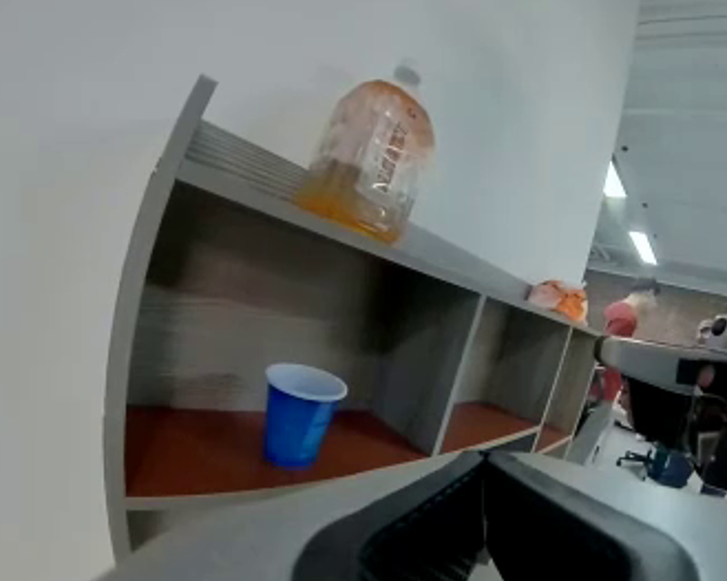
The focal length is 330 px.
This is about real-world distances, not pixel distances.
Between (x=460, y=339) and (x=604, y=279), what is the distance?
542.3 cm

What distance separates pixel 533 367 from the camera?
1.893ft

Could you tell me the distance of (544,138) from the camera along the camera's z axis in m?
0.58

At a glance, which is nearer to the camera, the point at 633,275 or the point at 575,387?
the point at 575,387

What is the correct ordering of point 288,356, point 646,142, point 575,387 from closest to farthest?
point 288,356
point 575,387
point 646,142

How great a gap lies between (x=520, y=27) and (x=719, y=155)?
2494 millimetres

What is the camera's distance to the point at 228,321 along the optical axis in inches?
13.96

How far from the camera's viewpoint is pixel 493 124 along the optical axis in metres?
0.50

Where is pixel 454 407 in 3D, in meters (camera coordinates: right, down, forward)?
(0.153, 0.212, 0.563)

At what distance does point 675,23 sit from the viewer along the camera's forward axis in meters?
0.89

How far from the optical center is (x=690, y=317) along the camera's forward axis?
10.787 ft

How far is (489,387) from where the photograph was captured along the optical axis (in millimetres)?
641

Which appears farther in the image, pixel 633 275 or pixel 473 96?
pixel 633 275

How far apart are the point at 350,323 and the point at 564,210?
1.981 feet

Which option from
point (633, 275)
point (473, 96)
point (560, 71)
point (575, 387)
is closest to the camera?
point (473, 96)

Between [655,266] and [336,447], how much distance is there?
528.3 cm

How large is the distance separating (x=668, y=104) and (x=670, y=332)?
151.95 inches

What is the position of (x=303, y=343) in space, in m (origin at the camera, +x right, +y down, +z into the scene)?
(-0.071, 0.061, 0.404)

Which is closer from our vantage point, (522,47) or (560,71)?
(522,47)

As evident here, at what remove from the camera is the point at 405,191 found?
326 mm

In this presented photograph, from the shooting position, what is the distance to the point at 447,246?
48.7cm

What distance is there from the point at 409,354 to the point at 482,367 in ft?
0.86

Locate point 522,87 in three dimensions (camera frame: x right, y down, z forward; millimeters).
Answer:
(270, -387, 512)
